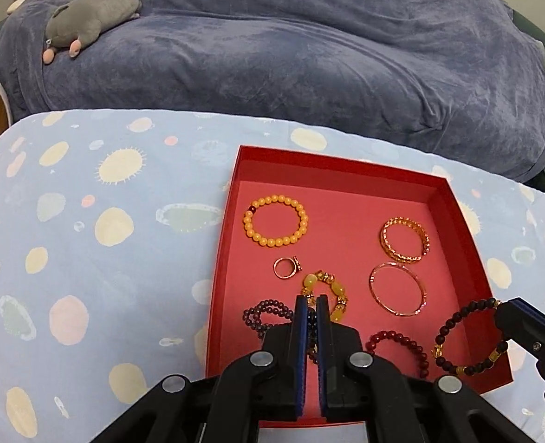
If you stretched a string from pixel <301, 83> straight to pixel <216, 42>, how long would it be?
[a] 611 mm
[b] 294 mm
b
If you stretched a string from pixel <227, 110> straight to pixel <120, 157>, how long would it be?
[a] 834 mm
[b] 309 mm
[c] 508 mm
c
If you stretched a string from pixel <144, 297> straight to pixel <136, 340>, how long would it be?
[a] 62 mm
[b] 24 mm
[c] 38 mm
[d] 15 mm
c
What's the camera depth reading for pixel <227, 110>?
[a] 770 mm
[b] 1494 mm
a
